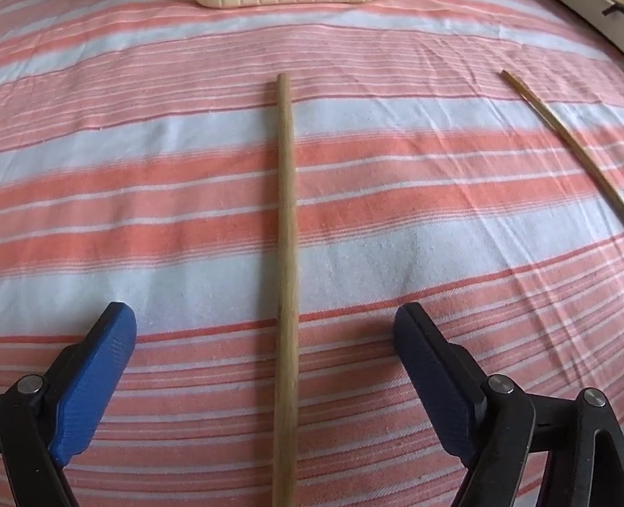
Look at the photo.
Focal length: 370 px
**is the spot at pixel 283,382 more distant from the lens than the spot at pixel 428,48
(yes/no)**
no

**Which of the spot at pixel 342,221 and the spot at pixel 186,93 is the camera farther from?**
the spot at pixel 186,93

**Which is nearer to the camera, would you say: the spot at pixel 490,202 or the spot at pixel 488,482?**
the spot at pixel 488,482

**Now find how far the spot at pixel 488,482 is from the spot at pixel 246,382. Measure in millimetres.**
78 mm

